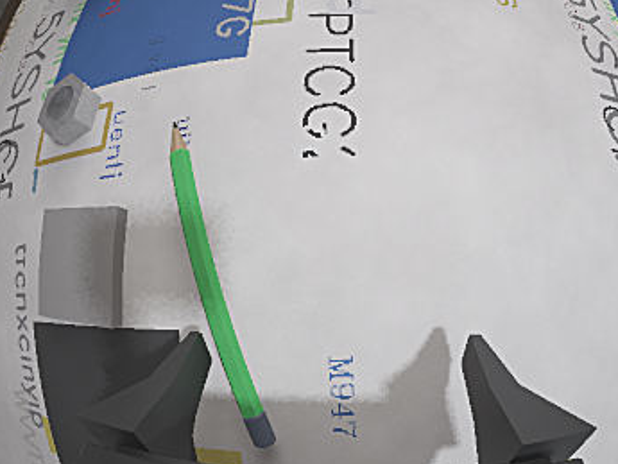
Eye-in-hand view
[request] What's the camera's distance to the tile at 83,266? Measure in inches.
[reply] Close to 5.4 inches.
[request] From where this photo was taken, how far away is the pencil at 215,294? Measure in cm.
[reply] The pencil at 215,294 sits about 13.1 centimetres away.
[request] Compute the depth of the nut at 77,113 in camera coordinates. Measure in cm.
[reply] Its depth is about 14.4 centimetres.
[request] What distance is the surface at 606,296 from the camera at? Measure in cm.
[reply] About 12.2 centimetres from the camera.
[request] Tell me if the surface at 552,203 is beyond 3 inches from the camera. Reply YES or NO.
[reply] YES
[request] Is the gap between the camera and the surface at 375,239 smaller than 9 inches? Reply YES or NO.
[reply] YES
